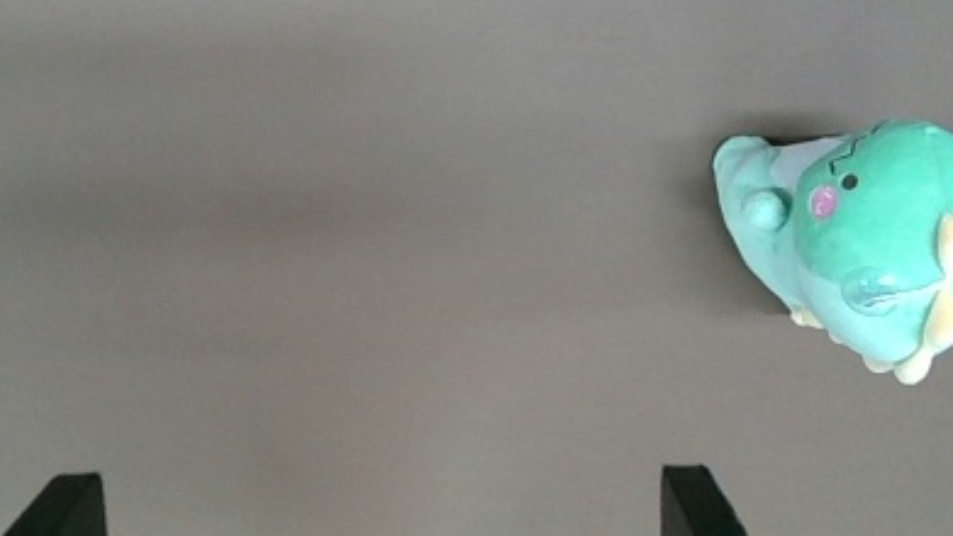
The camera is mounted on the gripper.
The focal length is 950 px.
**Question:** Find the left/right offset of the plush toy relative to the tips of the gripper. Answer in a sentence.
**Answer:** The horizontal offset in the image from the tool tip to the plush toy is 22.2 centimetres to the right.

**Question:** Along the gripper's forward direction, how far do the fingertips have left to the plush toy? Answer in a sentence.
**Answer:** Counting only the direction the gripper points, the plush toy is ahead of the jaw tips by 29.0 centimetres.

